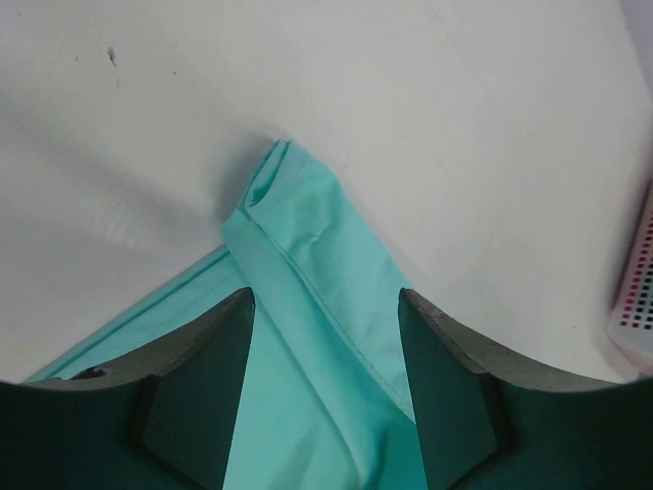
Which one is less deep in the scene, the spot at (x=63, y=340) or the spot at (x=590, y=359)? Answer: spot at (x=63, y=340)
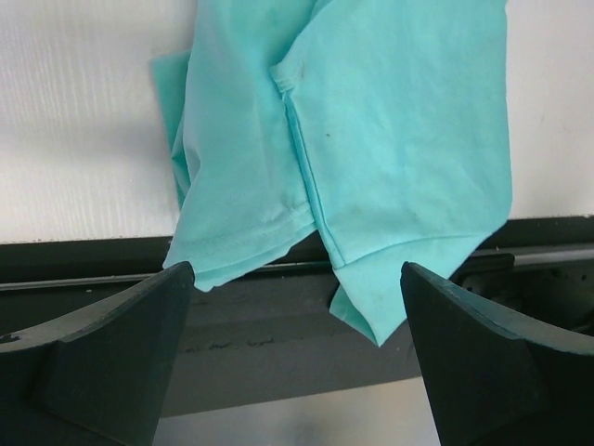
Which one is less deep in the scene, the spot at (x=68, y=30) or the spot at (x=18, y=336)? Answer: spot at (x=18, y=336)
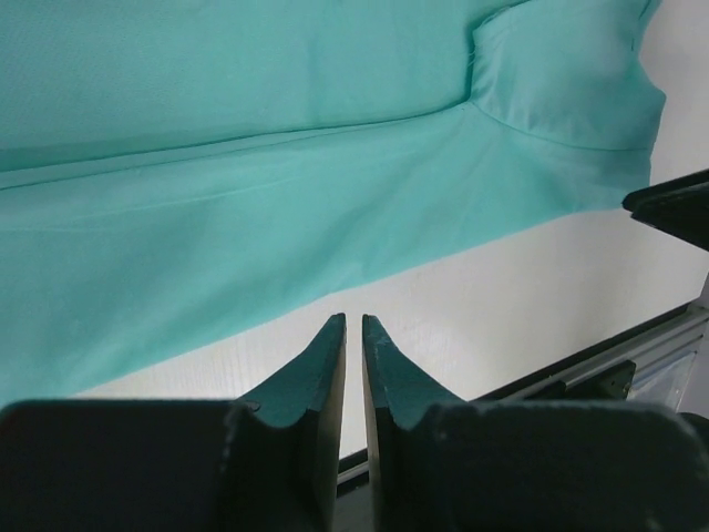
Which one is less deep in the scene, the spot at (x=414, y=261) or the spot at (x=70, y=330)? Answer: spot at (x=70, y=330)
